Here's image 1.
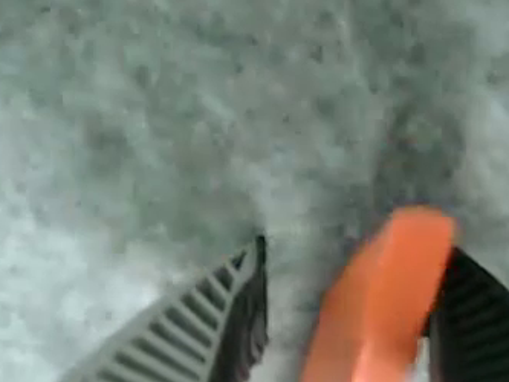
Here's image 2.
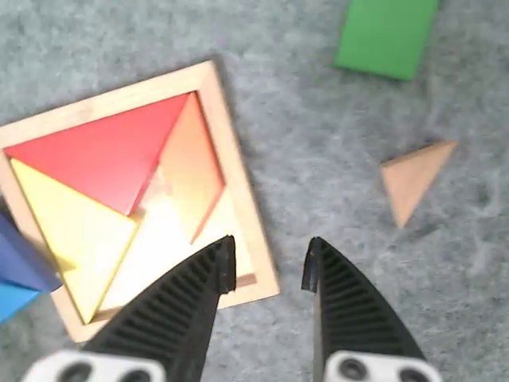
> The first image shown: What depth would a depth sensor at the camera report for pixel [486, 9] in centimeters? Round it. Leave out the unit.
10
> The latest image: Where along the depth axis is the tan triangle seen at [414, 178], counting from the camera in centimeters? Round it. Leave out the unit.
17
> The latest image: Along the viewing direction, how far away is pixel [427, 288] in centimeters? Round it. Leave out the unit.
20
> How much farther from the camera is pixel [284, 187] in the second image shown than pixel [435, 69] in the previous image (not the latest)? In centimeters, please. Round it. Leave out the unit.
9
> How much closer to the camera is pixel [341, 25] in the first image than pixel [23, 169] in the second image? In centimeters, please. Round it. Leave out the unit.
9
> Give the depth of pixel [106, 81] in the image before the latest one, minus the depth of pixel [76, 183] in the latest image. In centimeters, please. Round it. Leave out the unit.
-9
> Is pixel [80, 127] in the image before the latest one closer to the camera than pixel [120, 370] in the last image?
no
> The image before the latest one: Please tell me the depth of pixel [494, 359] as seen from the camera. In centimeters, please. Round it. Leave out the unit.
9
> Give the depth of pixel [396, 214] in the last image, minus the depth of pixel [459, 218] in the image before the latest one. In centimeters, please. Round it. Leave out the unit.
7
